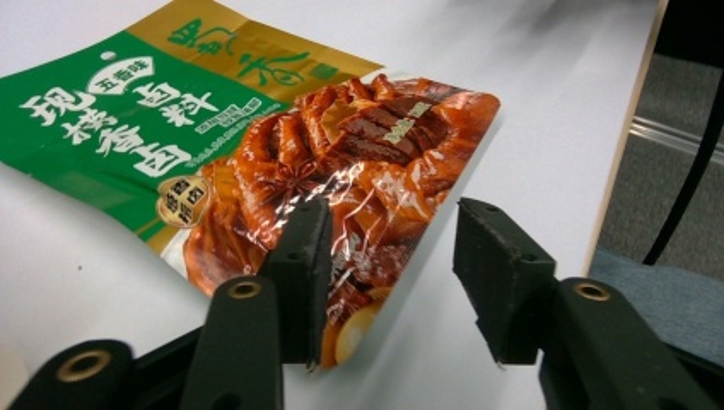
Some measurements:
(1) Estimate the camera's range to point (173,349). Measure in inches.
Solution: 2.5 in
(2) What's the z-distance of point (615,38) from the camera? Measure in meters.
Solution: 0.249 m
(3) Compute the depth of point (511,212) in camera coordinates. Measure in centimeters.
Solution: 16.5 cm
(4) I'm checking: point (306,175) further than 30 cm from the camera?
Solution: no
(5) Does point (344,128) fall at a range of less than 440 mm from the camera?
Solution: yes
